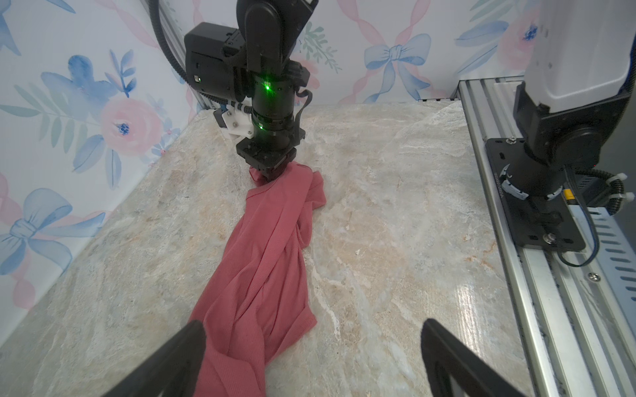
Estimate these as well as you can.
tool tip to the cloth at <252, 310> - 21.6 centimetres
